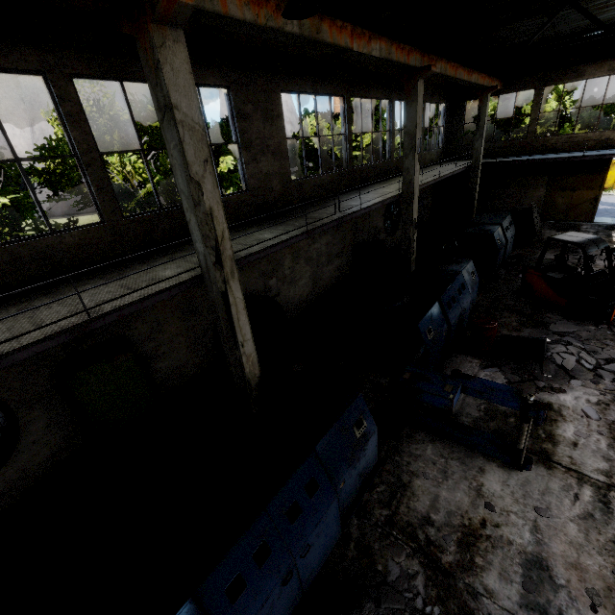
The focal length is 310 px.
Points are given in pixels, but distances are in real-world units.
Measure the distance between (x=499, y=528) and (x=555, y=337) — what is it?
652cm

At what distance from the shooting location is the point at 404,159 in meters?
11.2

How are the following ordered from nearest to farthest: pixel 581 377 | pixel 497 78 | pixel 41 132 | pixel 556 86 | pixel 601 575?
pixel 601 575 → pixel 581 377 → pixel 497 78 → pixel 556 86 → pixel 41 132

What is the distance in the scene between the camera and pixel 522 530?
5.00 meters

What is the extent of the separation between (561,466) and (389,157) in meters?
14.6

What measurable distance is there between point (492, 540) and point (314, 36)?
960 centimetres

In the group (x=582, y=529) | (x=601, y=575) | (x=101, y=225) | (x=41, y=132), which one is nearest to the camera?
(x=601, y=575)

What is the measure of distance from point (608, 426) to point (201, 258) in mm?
8982

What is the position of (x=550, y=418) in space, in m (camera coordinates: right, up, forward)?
(5.38, -2.46, 6.82)

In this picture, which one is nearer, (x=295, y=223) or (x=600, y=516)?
(x=600, y=516)

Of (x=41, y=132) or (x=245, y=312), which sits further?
(x=41, y=132)

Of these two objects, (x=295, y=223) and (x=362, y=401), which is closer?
(x=362, y=401)

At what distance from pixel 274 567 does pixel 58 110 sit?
827 cm

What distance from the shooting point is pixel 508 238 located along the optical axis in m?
14.6

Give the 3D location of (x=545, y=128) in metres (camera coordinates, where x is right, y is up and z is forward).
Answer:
(26.44, 19.92, 34.19)

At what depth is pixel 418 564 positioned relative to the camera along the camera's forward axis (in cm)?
476

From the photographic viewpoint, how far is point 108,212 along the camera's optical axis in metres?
6.54

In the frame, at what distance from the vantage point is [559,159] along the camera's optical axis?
1666 centimetres

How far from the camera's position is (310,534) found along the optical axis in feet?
14.3

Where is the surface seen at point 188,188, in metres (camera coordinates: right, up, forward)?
(-1.88, 1.88, 4.86)

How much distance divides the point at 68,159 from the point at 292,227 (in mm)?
12018

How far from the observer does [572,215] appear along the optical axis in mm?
19344

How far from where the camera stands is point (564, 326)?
32.1 ft
